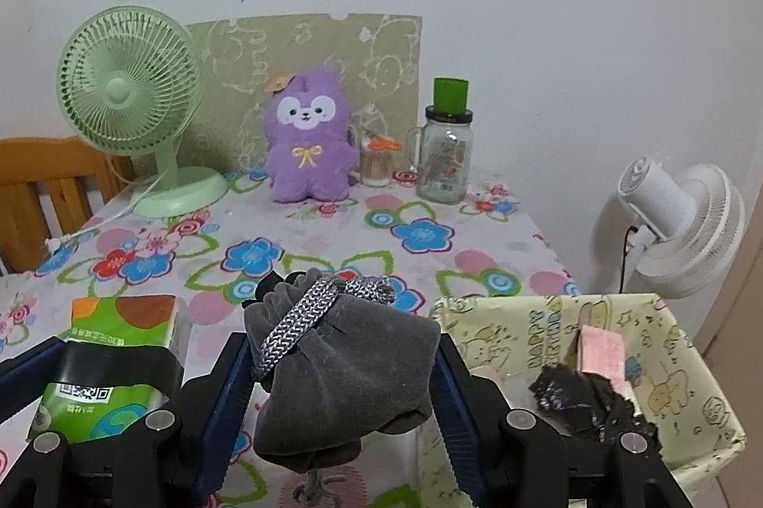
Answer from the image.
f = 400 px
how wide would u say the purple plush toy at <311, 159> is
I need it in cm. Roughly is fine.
12 cm

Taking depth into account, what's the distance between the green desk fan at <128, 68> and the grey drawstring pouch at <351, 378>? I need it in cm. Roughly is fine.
49 cm

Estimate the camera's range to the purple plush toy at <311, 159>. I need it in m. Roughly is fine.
0.58 m

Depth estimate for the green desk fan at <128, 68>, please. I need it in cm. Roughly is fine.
42 cm

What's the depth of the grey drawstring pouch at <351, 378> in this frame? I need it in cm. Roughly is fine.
10 cm

